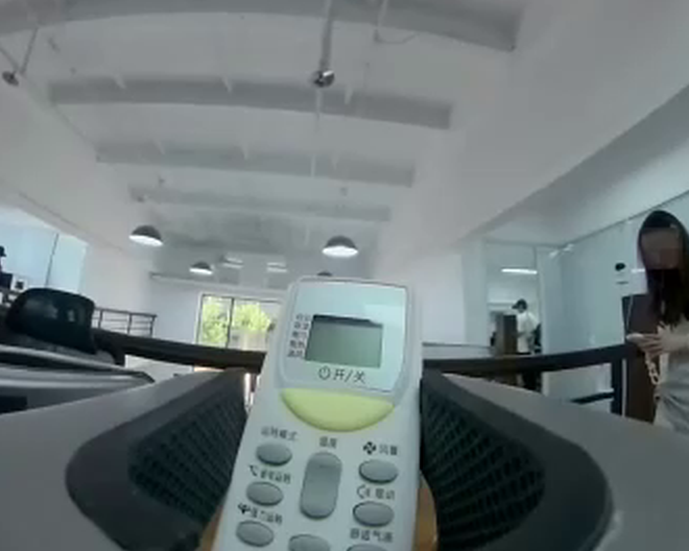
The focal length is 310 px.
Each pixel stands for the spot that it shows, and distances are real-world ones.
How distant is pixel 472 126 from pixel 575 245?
7.576ft

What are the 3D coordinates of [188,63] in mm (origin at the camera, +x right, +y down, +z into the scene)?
(-1692, -2244, 2724)

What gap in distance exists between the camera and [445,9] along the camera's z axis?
2.013m

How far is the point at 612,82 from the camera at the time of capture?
1324mm

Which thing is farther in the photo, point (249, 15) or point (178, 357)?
point (249, 15)

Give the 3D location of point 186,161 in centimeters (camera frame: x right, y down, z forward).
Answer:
(-249.4, -173.8, 444.2)

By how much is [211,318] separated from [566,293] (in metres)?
6.036

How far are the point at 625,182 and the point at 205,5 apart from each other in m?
4.684

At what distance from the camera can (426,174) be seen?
14.317ft

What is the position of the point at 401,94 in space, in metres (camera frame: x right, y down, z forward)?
(0.674, -2.027, 3.208)

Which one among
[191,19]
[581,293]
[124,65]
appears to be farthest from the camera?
[581,293]

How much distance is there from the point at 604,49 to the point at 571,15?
0.464m

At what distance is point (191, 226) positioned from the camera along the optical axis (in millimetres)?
5916

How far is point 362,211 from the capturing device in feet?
19.403

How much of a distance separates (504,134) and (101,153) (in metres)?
5.828

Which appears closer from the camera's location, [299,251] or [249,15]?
[249,15]

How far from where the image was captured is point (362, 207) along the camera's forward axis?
593.1cm

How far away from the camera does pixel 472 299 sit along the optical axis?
380.6 cm

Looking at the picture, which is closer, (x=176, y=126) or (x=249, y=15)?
(x=249, y=15)

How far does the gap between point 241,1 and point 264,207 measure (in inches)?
153.88

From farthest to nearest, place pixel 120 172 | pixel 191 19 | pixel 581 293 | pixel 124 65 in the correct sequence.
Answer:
pixel 120 172 > pixel 581 293 > pixel 124 65 > pixel 191 19

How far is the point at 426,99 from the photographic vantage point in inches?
128.24

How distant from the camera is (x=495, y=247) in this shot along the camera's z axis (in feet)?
13.985
